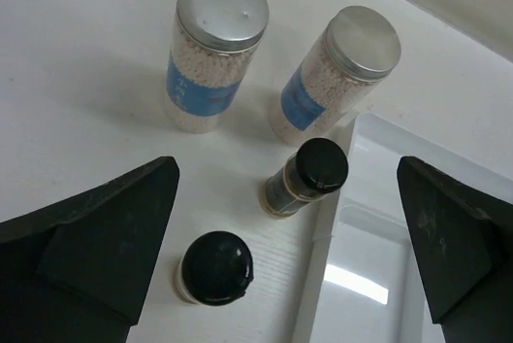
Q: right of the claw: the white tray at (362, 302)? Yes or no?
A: yes
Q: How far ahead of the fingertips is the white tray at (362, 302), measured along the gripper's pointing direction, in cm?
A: about 1.0 centimetres
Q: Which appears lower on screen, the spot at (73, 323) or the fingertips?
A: the spot at (73, 323)
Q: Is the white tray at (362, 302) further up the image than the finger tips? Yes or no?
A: no
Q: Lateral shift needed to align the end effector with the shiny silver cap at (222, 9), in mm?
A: 42 millimetres to the left
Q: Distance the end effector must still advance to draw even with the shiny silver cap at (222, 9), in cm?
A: about 12.1 centimetres
